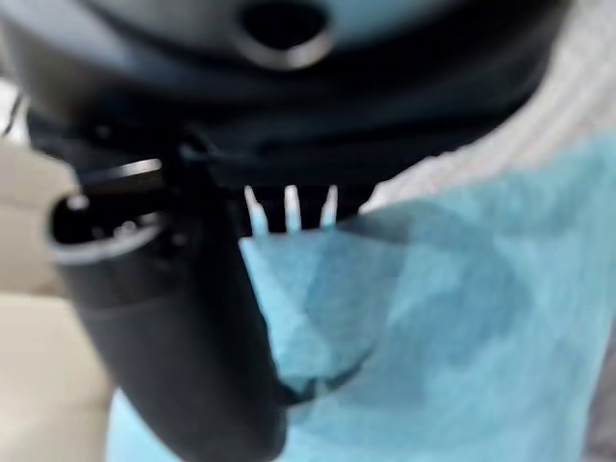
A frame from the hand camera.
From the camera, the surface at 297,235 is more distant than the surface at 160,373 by 76 millimetres.
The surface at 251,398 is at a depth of 74 millimetres.
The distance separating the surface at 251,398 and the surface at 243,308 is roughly 25 millimetres.
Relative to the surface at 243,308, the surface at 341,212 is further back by 69 millimetres.
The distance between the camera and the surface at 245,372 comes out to 70 millimetres.
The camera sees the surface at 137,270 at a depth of 51 millimetres.
